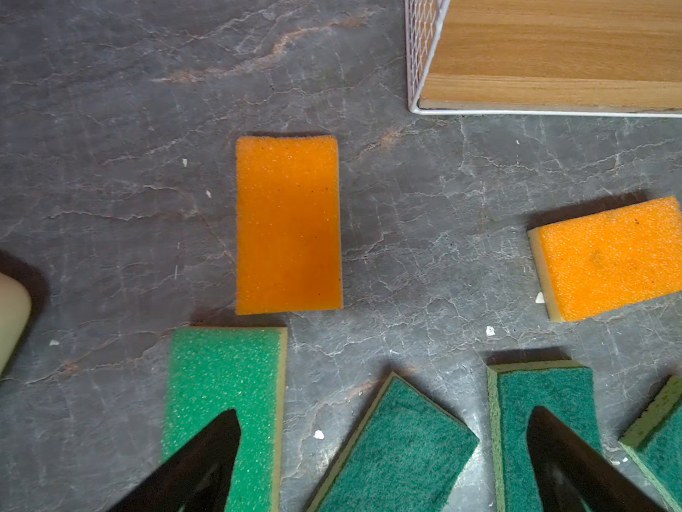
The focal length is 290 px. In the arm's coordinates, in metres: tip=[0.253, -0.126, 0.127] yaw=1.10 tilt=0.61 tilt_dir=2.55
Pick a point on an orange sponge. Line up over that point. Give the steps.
Orange sponge: pixel (288, 223)
Spot straight below the gripper: (366, 357)
Error right in the picture ≈ -0.055 m
Error up in the picture ≈ 0.089 m
Picture right, in the arm's axes = (cos(yaw), sin(yaw)) = (cos(1.10), sin(1.10)) = (0.454, 0.891)
Picture up, in the arm's axes = (-sin(yaw), cos(yaw)) = (-0.891, 0.454)
Move = error right × picture right + error up × picture up = -0.055 × (0.454, 0.891) + 0.089 × (-0.891, 0.454) = (-0.104, -0.009) m
New position = tip + move = (0.253, -0.126) + (-0.104, -0.009) = (0.149, -0.135) m
Length of the move = √((-0.104)² + (-0.009)²) = 0.104 m
Lined up before the move (within 0.02 m)? 0.104 ≥ 0.02, so no
